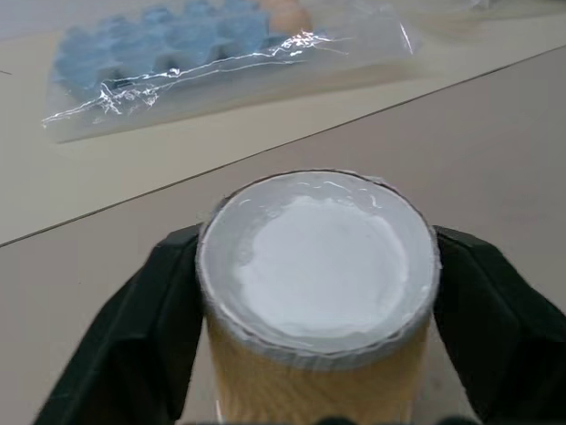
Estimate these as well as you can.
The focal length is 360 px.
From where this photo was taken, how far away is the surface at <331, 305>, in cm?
7.0 centimetres
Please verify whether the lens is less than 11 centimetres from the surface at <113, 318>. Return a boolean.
true
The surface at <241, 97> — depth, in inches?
11.1 inches
